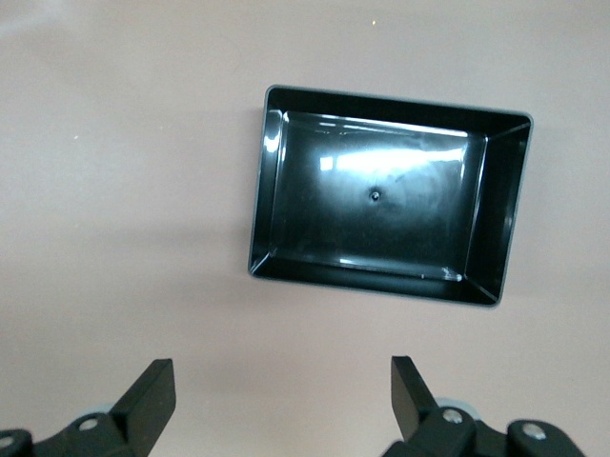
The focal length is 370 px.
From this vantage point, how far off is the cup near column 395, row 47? not in frame
please estimate depth for point column 101, row 215 22.6 inches
How far is point column 14, row 127 to the box near column 376, row 211? 22.4 inches
